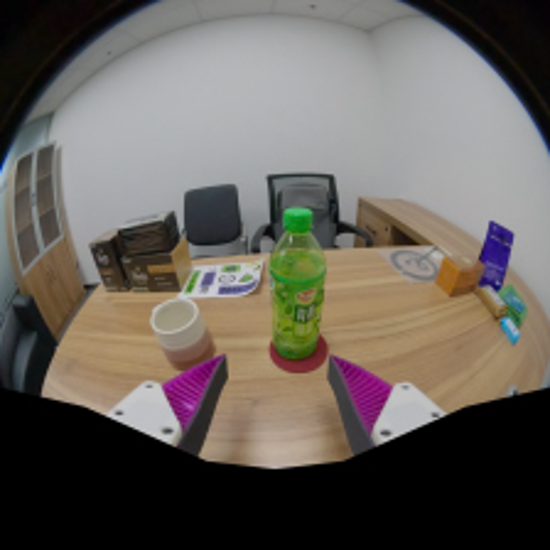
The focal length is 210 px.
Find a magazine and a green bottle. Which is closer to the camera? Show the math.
Magazine: at (222, 278), depth ≈ 49.2 cm
Green bottle: at (298, 290), depth ≈ 22.1 cm
Comparison: 22.1 < 49.2
Answer: green bottle
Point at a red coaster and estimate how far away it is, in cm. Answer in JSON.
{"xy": [303, 364], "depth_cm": 28.3}
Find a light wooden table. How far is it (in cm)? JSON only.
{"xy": [418, 308], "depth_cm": 36.3}
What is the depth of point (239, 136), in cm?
128.9
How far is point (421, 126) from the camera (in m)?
0.897
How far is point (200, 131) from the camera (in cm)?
123.5
